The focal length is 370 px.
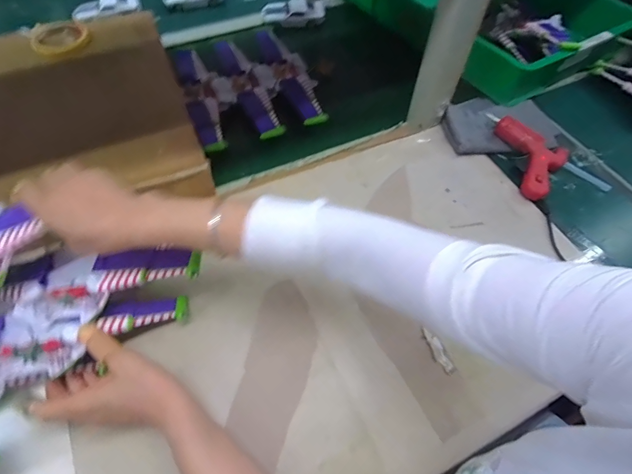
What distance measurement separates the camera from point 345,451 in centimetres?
36.6

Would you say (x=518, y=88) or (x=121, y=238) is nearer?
(x=121, y=238)

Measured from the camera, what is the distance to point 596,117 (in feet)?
2.12

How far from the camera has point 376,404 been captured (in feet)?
1.29

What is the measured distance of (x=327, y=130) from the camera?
72.2cm

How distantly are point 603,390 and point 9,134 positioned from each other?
681 mm

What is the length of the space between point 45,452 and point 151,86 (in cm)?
49.0

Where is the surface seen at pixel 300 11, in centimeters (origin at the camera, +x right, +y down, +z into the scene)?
(-3.2, -47.8, 77.8)

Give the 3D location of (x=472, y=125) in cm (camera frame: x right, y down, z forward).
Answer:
(25.6, -18.3, 60.0)

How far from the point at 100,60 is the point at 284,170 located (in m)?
0.33

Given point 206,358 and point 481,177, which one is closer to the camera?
point 206,358

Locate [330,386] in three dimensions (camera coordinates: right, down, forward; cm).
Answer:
(1.6, 16.2, 39.8)

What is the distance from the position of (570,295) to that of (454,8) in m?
0.41

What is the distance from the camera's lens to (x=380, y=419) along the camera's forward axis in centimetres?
38.5

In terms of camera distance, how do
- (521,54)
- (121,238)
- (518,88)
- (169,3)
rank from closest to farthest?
(121,238)
(518,88)
(521,54)
(169,3)

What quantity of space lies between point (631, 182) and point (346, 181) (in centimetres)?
45.4

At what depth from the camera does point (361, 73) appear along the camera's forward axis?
2.541 feet

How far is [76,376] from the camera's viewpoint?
1.275ft

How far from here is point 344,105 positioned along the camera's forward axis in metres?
0.75

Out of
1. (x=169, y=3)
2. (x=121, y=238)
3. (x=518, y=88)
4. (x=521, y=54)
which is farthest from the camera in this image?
(x=169, y=3)

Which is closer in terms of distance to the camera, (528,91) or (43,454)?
(43,454)

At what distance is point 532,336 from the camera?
0.21 meters

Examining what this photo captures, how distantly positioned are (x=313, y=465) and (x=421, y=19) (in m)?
0.77
